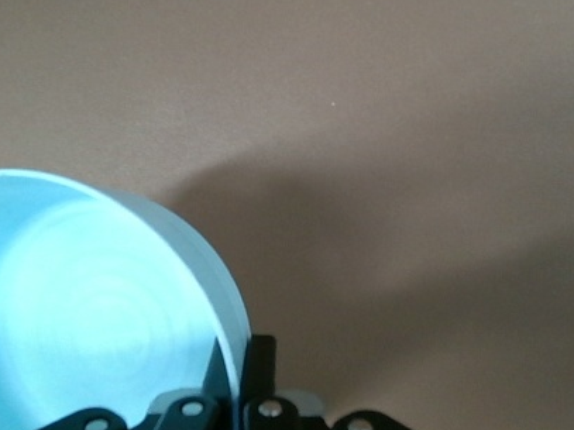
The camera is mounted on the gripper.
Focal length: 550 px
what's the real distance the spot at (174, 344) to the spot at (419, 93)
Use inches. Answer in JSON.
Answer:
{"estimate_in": 5.6}
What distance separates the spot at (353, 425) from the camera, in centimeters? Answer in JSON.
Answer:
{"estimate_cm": 11.4}
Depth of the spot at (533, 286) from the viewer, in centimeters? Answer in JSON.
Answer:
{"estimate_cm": 23.3}
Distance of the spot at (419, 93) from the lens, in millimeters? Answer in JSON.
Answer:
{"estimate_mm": 230}
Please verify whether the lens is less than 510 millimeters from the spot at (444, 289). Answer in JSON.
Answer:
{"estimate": true}
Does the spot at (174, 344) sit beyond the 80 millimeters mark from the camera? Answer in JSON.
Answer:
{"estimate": true}
